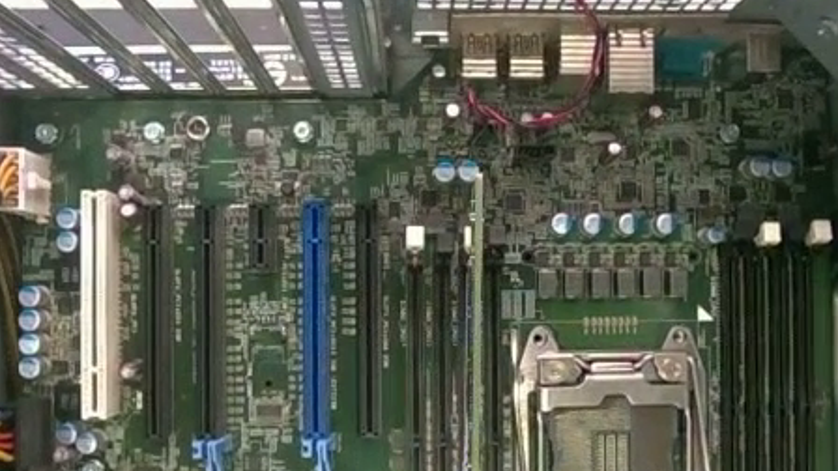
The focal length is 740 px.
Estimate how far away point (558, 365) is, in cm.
28.9
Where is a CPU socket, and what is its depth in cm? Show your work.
Position in the image: (614, 464)
Endpoints: (518, 457), (707, 452)
Size in pixels = √((707 - 518)² + (457 - 452)²) = 189 px
Physical size ≈ 7.5 cm
Distance = focal length × physical size / size in pixels = 740 × 7.5 / 189 = 29.4 cm
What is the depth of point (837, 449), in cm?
29.5
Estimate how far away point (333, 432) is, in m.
0.288
